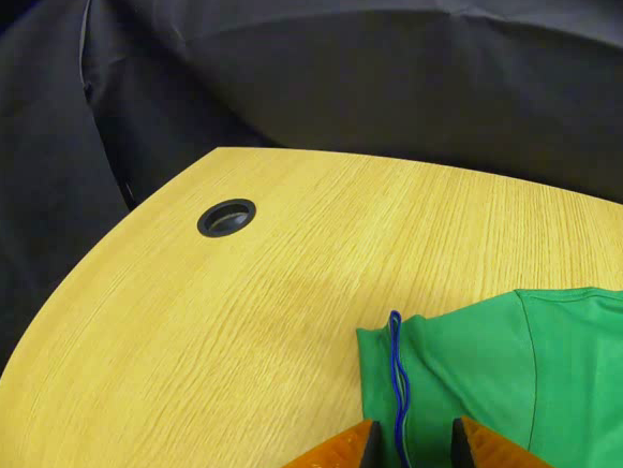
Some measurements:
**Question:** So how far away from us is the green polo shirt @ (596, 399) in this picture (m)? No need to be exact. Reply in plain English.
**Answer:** The camera is 0.11m from the green polo shirt @ (596, 399).

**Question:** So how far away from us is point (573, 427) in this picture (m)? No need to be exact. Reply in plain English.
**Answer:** The camera is 0.10m from point (573, 427).

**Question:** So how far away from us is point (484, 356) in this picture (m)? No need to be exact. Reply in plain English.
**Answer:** The camera is 0.15m from point (484, 356).

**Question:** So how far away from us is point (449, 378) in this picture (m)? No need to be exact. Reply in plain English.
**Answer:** The camera is 0.14m from point (449, 378).

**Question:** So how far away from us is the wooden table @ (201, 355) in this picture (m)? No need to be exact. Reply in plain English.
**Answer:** The camera is 0.19m from the wooden table @ (201, 355).

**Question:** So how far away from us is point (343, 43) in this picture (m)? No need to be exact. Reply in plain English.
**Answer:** The camera is 0.29m from point (343, 43).

